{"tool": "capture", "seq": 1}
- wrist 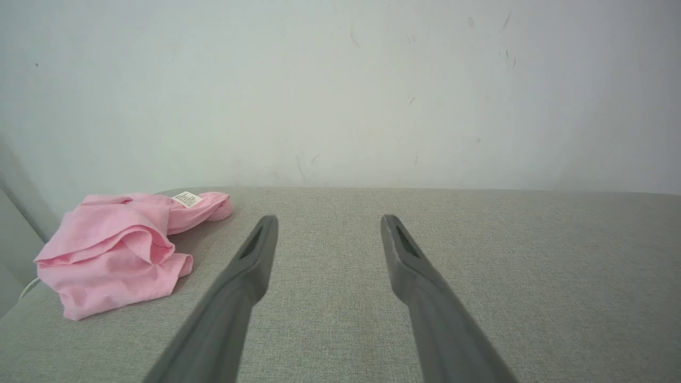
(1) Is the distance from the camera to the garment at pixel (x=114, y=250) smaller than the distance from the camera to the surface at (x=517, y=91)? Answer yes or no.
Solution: Yes.
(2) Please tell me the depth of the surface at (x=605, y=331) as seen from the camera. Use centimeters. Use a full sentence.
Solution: The scene depth at the surface at (x=605, y=331) is 21.1 centimeters.
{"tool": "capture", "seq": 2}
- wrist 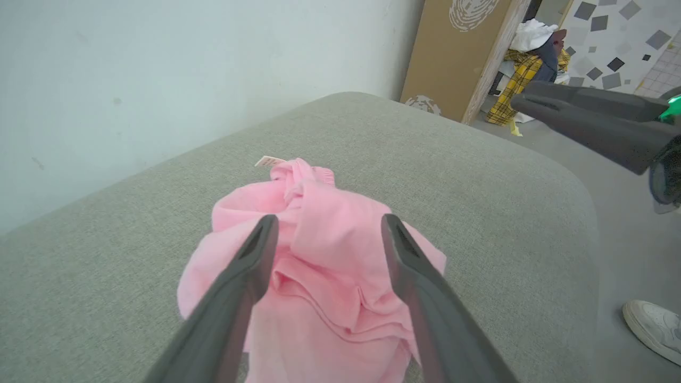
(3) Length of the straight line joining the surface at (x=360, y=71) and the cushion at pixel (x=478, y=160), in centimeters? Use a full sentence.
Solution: From the surface at (x=360, y=71) to the cushion at pixel (x=478, y=160) it is 57.3 centimeters.
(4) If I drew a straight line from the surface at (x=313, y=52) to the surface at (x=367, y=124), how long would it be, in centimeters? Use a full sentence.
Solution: A straight line from the surface at (x=313, y=52) to the surface at (x=367, y=124) would be 31.9 centimeters long.
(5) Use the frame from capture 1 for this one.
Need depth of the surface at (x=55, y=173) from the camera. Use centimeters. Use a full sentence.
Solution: From the lens, the surface at (x=55, y=173) is about 64.1 centimeters away.
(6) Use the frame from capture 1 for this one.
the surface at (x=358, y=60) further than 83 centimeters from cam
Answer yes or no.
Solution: No.
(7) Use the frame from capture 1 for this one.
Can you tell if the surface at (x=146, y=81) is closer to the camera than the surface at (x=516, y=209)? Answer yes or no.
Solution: No.
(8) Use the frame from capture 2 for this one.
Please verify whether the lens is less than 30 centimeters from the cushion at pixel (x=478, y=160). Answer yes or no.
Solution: No.
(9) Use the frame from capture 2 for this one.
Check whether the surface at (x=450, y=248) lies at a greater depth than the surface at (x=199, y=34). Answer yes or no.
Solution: No.
